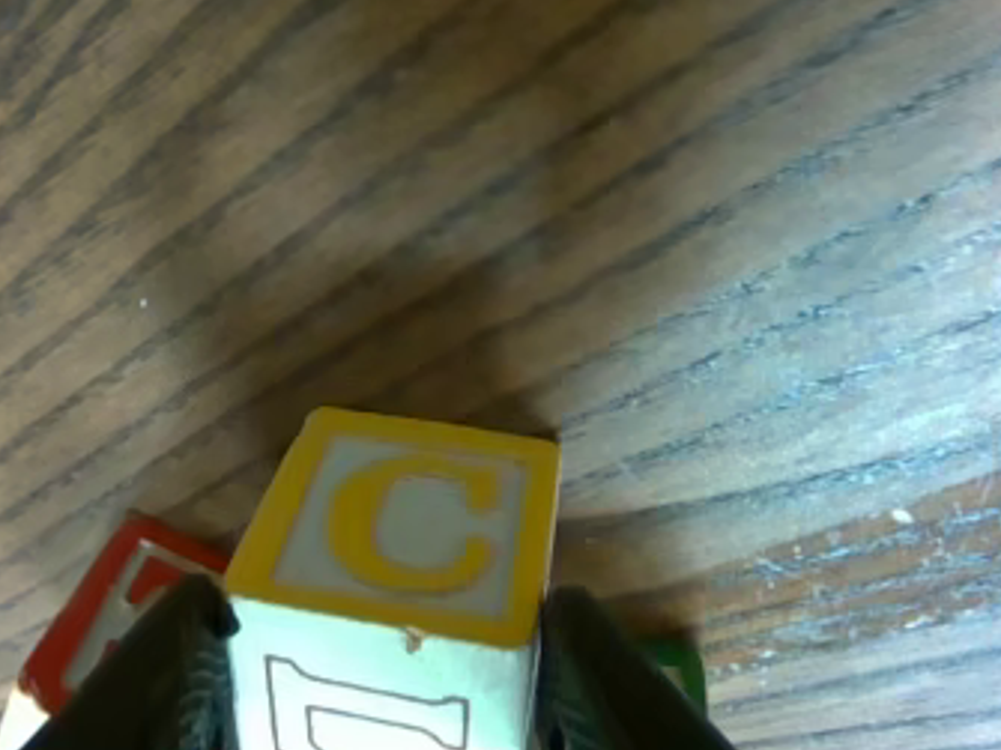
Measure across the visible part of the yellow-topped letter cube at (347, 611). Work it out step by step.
True size ≈ 2.7 cm
Edges: (234, 598), (534, 633)
Size in pixels = √((534 - 234)² + (633 - 598)²) = 302 px
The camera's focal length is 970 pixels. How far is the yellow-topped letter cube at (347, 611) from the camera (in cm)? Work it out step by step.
Distance = focal length × true size / size in pixels = 970 × 2.7 / 302 = 8.7 cm
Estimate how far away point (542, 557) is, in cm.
9.5
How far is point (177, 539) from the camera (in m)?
0.13
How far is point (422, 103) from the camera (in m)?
0.09
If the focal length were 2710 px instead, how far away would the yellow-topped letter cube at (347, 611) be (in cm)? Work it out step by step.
Distance = focal length × true size / size in pixels = 2710 × 2.7 / 302 = 24.2 cm
